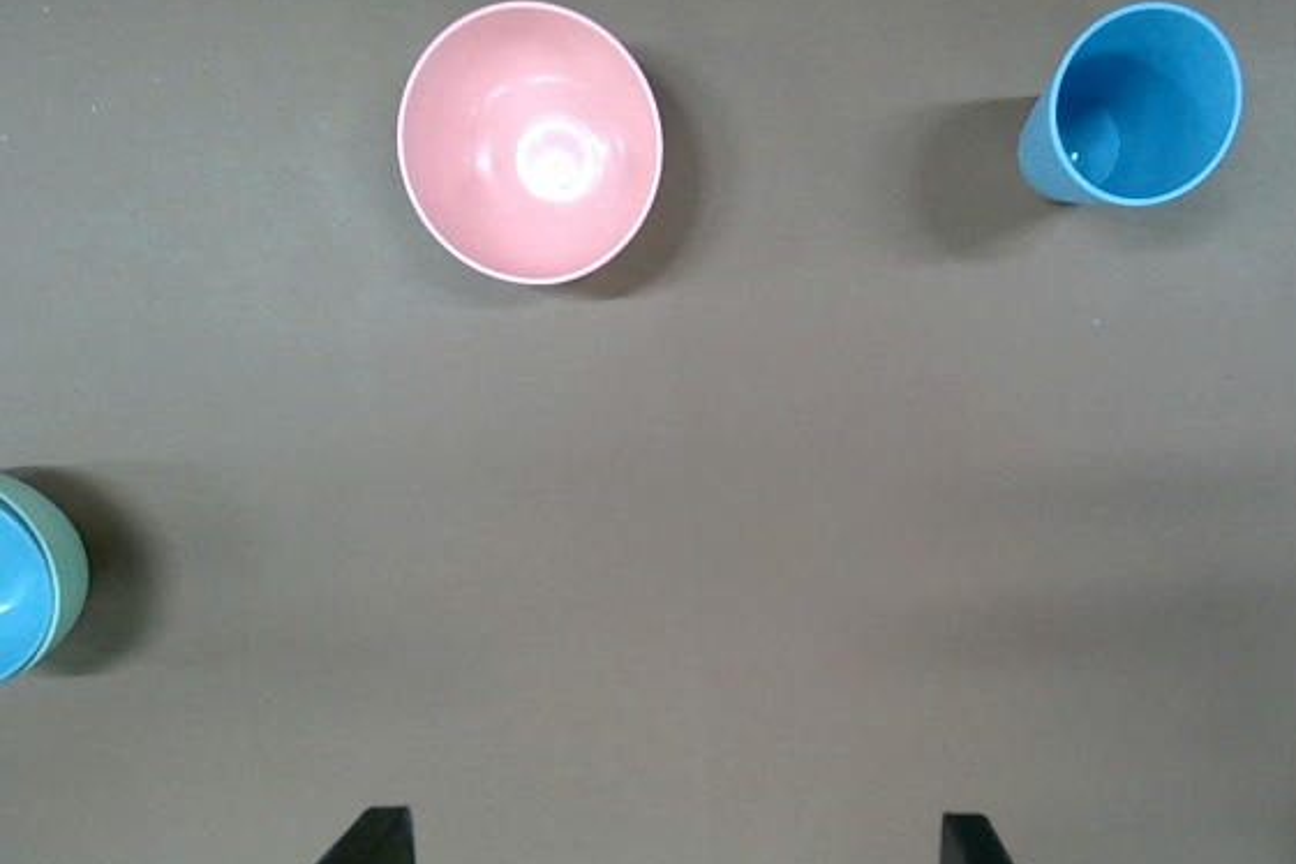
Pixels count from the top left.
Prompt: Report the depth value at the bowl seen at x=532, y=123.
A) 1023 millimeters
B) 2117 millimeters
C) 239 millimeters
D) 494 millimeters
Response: D) 494 millimeters

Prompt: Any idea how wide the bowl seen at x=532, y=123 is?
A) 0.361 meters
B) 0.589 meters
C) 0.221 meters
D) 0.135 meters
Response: D) 0.135 meters

